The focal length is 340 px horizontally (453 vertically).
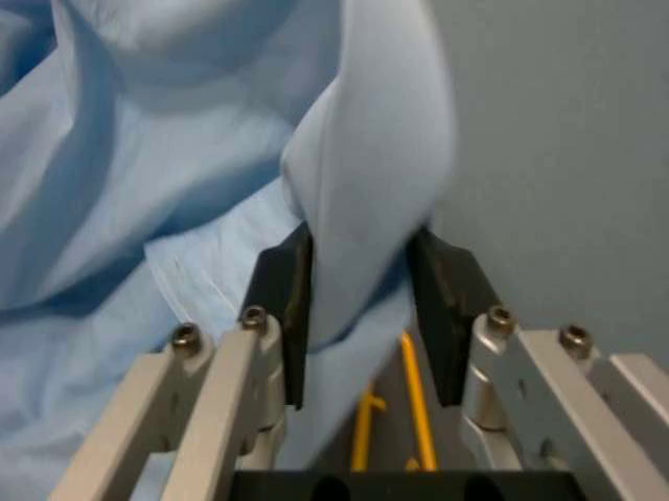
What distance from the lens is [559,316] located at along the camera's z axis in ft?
1.24

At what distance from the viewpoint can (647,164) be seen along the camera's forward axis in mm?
289

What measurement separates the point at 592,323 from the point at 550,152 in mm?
143

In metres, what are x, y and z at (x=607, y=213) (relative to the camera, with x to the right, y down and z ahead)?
(0.266, -0.029, 0.320)

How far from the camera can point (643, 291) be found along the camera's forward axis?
31.4 cm

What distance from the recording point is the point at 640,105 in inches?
11.14

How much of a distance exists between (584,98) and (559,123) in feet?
0.09

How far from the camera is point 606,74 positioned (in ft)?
0.96

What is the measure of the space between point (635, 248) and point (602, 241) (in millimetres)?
25

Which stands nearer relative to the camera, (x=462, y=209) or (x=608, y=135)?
(x=608, y=135)

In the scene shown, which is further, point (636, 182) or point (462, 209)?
point (462, 209)

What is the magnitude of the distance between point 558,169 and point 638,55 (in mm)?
91

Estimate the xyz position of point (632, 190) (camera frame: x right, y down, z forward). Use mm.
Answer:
(273, -43, 301)

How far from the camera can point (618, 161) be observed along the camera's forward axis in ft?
1.00

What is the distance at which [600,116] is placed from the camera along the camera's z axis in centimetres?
30.6

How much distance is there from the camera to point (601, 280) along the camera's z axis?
33.8 cm

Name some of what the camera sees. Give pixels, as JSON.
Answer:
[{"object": "yellow hanger", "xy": [415, 402]}, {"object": "shirt", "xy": [354, 177]}]
